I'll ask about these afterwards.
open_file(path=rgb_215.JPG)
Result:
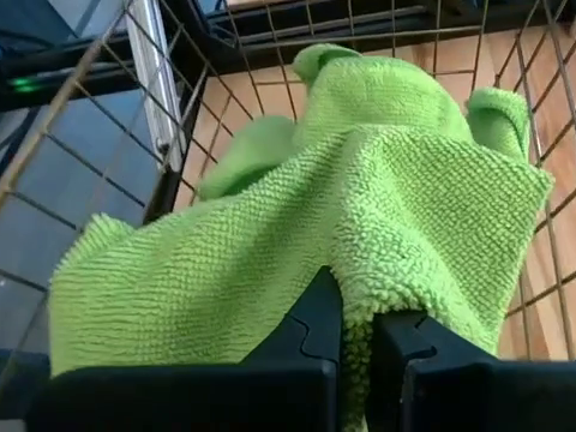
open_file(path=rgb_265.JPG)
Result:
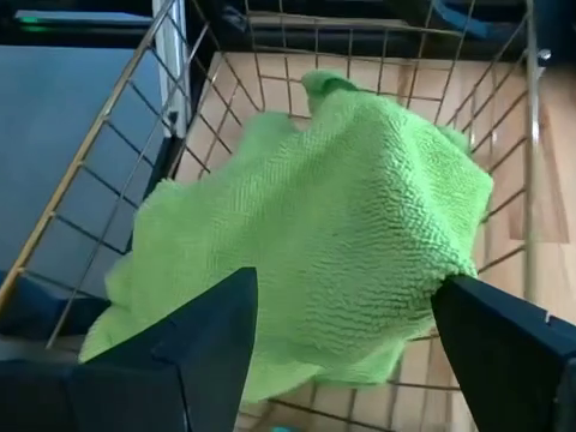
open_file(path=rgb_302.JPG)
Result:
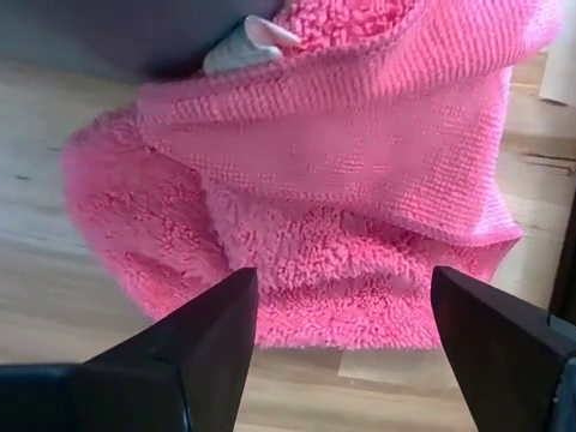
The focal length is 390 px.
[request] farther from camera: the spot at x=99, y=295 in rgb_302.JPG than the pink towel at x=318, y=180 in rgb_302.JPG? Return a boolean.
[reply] true
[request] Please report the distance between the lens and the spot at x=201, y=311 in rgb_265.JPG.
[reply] 7.7 cm
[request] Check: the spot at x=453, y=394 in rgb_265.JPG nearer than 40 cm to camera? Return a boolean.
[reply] true
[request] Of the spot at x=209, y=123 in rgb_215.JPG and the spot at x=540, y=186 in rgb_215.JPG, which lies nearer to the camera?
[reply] the spot at x=540, y=186 in rgb_215.JPG
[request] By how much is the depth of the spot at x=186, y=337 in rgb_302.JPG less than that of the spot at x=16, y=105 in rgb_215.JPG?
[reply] 35.3 cm
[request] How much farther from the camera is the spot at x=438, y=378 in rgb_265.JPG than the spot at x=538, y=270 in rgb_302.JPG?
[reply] 8.3 cm
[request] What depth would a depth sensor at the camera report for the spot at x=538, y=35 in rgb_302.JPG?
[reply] 10.6 cm
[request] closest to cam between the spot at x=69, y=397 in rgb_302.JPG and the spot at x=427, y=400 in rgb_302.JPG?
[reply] the spot at x=69, y=397 in rgb_302.JPG
